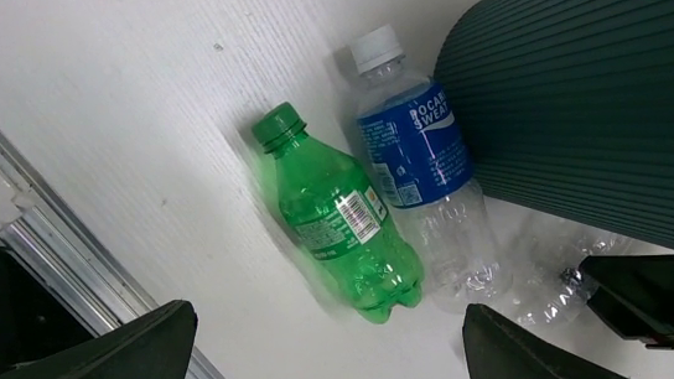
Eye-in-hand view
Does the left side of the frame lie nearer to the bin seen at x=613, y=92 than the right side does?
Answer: no
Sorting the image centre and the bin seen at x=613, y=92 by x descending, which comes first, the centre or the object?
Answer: the object
